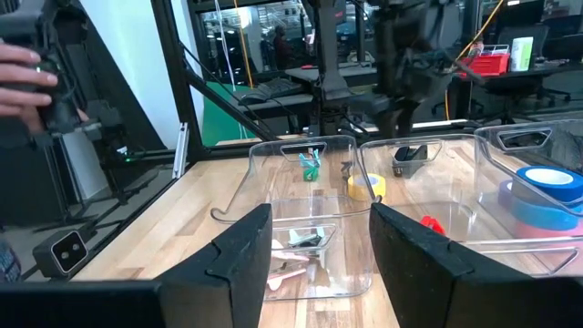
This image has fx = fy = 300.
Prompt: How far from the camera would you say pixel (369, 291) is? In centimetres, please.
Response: approx. 30.3 cm

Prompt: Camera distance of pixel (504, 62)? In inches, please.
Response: approx. 95.4 in

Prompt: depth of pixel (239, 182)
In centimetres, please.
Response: approx. 62.1 cm

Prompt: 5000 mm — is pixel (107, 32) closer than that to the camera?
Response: yes

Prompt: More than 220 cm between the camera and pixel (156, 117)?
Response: yes

